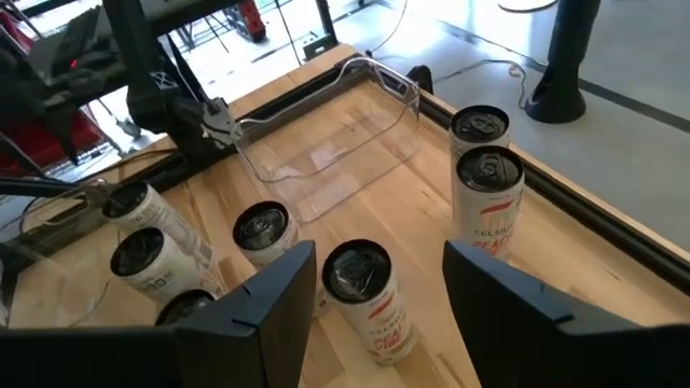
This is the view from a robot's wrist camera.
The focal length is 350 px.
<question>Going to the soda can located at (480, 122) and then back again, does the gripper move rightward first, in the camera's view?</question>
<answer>yes</answer>
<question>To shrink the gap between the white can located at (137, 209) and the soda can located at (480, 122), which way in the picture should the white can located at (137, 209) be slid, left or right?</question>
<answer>right</answer>
